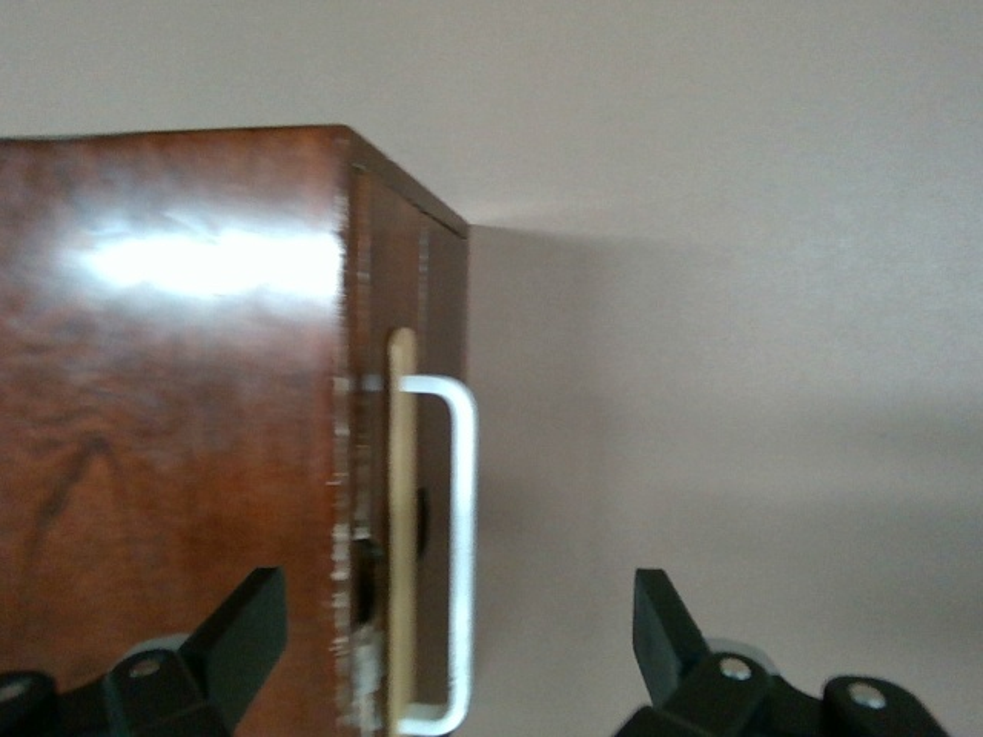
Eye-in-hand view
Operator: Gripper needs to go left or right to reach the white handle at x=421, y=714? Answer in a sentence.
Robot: Compared with the jaws, the white handle at x=421, y=714 is off to the left.
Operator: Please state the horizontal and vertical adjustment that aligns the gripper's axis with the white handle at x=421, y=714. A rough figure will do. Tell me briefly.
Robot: Shift 1 in left and 4 in down.
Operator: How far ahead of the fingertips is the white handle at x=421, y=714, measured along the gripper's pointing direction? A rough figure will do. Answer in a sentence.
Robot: The white handle at x=421, y=714 lies ahead of the gripper tips, along the gripper axis, by 4 in.
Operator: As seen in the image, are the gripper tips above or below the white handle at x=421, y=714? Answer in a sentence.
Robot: In the image, the gripper tips are above the white handle at x=421, y=714.
